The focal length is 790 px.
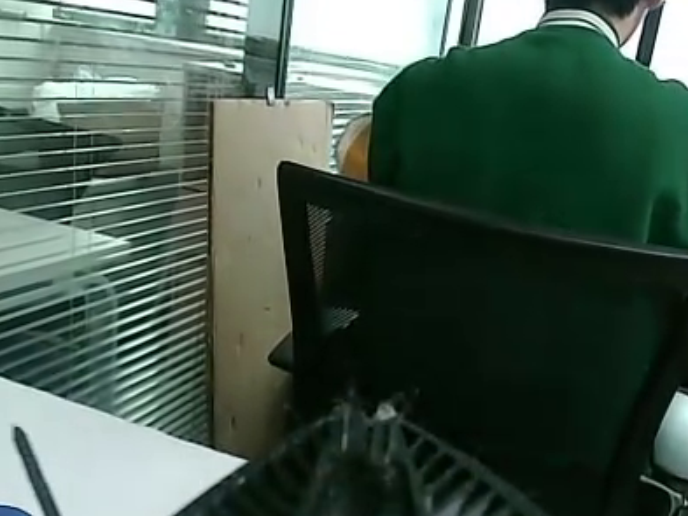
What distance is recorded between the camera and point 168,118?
1.21m

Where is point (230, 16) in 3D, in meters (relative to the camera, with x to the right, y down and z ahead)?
(-0.175, -0.375, 1.288)

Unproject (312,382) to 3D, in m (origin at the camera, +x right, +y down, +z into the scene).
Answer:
(-0.041, 0.160, 1.011)

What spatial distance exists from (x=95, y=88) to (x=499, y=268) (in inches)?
23.43

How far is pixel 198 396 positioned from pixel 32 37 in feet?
2.00

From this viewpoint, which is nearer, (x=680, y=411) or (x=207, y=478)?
(x=207, y=478)

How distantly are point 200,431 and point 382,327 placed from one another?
0.56 m

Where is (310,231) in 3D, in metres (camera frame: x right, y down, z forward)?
(-0.037, -0.029, 0.906)

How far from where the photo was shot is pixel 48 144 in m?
1.04

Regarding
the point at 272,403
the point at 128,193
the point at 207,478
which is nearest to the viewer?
the point at 207,478

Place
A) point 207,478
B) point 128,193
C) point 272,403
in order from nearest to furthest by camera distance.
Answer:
point 207,478
point 128,193
point 272,403

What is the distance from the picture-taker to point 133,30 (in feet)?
3.70

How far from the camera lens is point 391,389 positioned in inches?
37.98

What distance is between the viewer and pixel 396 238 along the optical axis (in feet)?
2.87

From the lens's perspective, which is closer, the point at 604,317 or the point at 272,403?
the point at 604,317

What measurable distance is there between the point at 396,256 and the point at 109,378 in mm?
533

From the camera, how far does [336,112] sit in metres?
1.59

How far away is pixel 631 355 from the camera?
0.82 metres

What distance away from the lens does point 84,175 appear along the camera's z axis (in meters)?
1.10

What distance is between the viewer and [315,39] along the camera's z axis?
1483 mm

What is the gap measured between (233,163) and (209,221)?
9.8 cm

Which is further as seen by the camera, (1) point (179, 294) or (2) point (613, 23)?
(1) point (179, 294)

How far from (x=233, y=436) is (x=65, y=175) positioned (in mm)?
558
